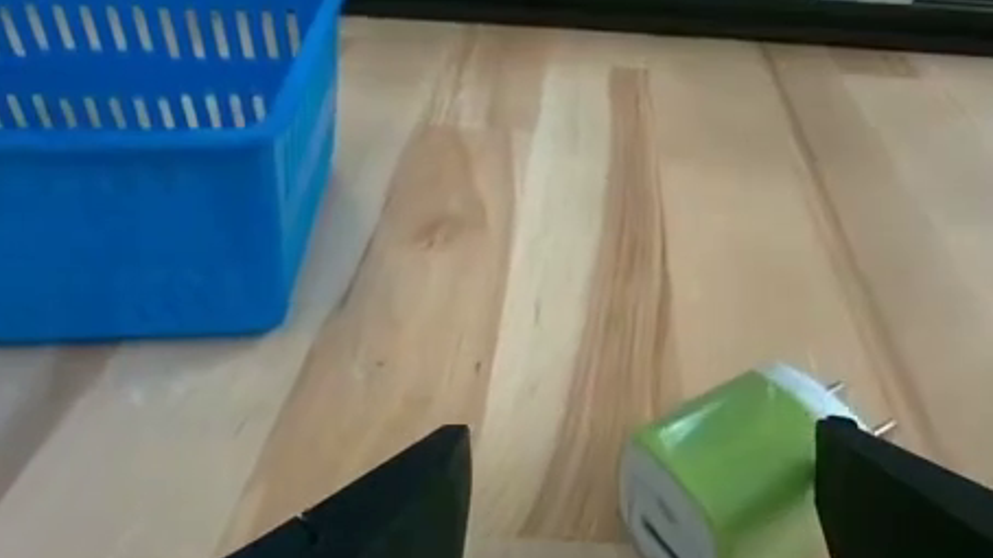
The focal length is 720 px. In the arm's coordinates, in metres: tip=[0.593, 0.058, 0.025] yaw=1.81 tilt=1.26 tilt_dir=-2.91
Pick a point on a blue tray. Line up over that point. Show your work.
Blue tray: at (117, 82)
Going straight down, the gripper lands at: (656, 492)
Error right in the image ≈ -0.153 m
Error up in the image ≈ 0.141 m
Image right, in the arm's axes = (cos(yaw), sin(yaw)) = (cos(1.81), sin(1.81)) = (-0.237, 0.972)
Image up, in the arm's axes = (-sin(yaw), cos(yaw)) = (-0.972, -0.237)
Move = error right · image right + error up · image up = -0.153 · (-0.237, 0.972) + 0.141 · (-0.972, -0.237) = (-0.101, -0.182) m
Target = tip + move = (0.593, 0.058) + (-0.101, -0.182) = (0.492, -0.124) m
Length of the move = √((-0.101)² + (-0.182)²) = 0.208 m
Lined up to begin with (within 0.02 m)? 0.208 ≥ 0.02, so no
